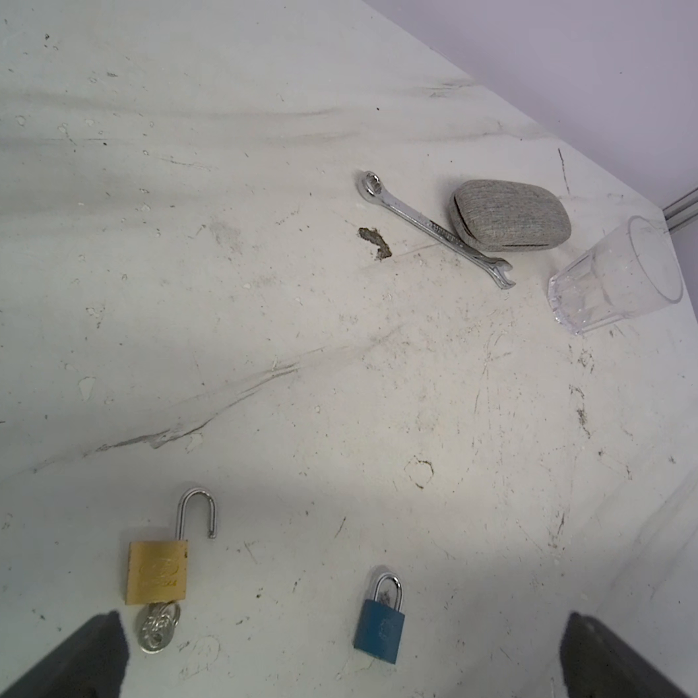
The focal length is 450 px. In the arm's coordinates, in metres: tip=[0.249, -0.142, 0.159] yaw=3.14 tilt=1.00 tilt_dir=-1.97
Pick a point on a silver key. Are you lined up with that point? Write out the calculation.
Silver key: at (158, 627)
Going straight down, the gripper lands at: (185, 626)
Error right in the picture ≈ -0.012 m
Error up in the picture ≈ 0.000 m
Picture right, in the arm's axes = (cos(yaw), sin(yaw)) = (cos(3.14), sin(3.14)) = (-1.000, 0.002)
Picture up, in the arm's axes = (-sin(yaw), cos(yaw)) = (-0.002, -1.000)
Move = error right × picture right + error up × picture up = -0.012 × (-1.000, 0.002) + 0.000 × (-0.002, -1.000) = (0.012, 0.000) m
Target = tip + move = (0.249, -0.142) + (0.012, 0.000) = (0.261, -0.142) m
Distance to move = √(0.012² + 0.000²) = 0.012 m
Lined up (within 0.02 m)? 0.012 < 0.02, so yes
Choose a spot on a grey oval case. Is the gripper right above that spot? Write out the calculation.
Grey oval case: at (512, 213)
Going straight down, the gripper lands at: (185, 626)
Error right in the picture ≈ 0.232 m
Error up in the picture ≈ 0.305 m
Picture right, in the arm's axes = (cos(yaw), sin(yaw)) = (cos(3.14), sin(3.14)) = (-1.000, 0.002)
Picture up, in the arm's axes = (-sin(yaw), cos(yaw)) = (-0.002, -1.000)
Move = error right × picture right + error up × picture up = 0.232 × (-1.000, 0.002) + 0.305 × (-0.002, -1.000) = (-0.233, -0.305) m
Target = tip + move = (0.249, -0.142) + (-0.233, -0.305) = (0.016, -0.447) m
Distance to move = √((-0.233)² + (-0.305)²) = 0.384 m
Lined up (within 0.02 m)? 0.384 ≥ 0.02, so no
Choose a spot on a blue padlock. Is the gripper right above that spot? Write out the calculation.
Blue padlock: at (380, 629)
Going straight down, the gripper lands at: (185, 626)
Error right in the picture ≈ 0.101 m
Error up in the picture ≈ -0.004 m
Picture right, in the arm's axes = (cos(yaw), sin(yaw)) = (cos(3.14), sin(3.14)) = (-1.000, 0.002)
Picture up, in the arm's axes = (-sin(yaw), cos(yaw)) = (-0.002, -1.000)
Move = error right × picture right + error up × picture up = 0.101 × (-1.000, 0.002) + (-0.004) × (-0.002, -1.000) = (-0.101, 0.004) m
Target = tip + move = (0.249, -0.142) + (-0.101, 0.004) = (0.148, -0.138) m
Distance to move = √((-0.101)² + 0.004²) = 0.101 m
Lined up (within 0.02 m)? 0.101 ≥ 0.02, so no
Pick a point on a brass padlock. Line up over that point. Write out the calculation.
Brass padlock: at (156, 572)
Going straight down, the gripper lands at: (185, 626)
Error right in the picture ≈ -0.018 m
Error up in the picture ≈ 0.021 m
Picture right, in the arm's axes = (cos(yaw), sin(yaw)) = (cos(3.14), sin(3.14)) = (-1.000, 0.002)
Picture up, in the arm's axes = (-sin(yaw), cos(yaw)) = (-0.002, -1.000)
Move = error right × picture right + error up × picture up = -0.018 × (-1.000, 0.002) + 0.021 × (-0.002, -1.000) = (0.018, -0.021) m
Target = tip + move = (0.249, -0.142) + (0.018, -0.021) = (0.267, -0.163) m
Distance to move = √(0.018² + (-0.021)²) = 0.028 m
Already lined up (within 0.02 m)? 0.028 ≥ 0.02, so no
